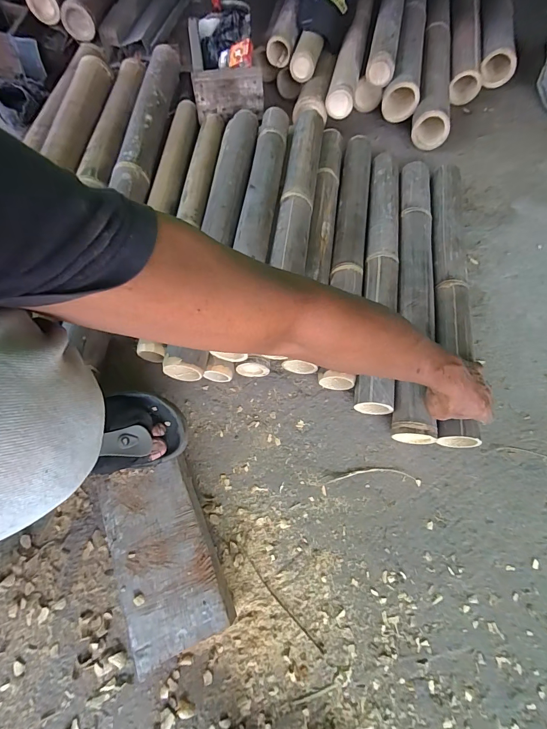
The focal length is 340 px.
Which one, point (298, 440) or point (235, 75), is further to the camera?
point (235, 75)

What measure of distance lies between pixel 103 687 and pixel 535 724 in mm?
554

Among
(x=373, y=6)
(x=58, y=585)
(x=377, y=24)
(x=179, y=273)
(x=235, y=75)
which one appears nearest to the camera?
(x=179, y=273)

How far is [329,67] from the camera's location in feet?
3.159

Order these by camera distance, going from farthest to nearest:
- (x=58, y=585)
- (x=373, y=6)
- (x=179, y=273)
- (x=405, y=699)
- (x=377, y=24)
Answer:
(x=373, y=6), (x=377, y=24), (x=58, y=585), (x=405, y=699), (x=179, y=273)

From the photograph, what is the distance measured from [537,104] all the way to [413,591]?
1.330 m

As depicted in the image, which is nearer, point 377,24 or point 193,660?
point 193,660

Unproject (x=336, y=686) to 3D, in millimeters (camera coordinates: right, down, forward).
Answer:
(83, 422, 449)

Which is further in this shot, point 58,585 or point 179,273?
point 58,585

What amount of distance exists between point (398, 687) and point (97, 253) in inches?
23.94

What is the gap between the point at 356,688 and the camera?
449 mm

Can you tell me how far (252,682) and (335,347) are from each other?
1.554 ft

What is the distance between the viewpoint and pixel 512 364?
24.85 inches

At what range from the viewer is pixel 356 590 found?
48.7 cm

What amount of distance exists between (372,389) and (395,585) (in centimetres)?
28.2

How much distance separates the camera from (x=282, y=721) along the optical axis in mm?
437

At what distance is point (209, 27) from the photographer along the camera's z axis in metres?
0.925

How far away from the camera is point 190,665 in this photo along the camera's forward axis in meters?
0.460

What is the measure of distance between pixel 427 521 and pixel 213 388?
40.5 cm

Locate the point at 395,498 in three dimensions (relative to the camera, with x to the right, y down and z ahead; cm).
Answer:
(19.2, 21.1, 53.3)

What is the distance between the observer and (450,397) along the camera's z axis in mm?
418

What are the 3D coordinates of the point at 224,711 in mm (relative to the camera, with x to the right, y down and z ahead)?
(-63, 447, 444)

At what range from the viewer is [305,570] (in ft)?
1.637
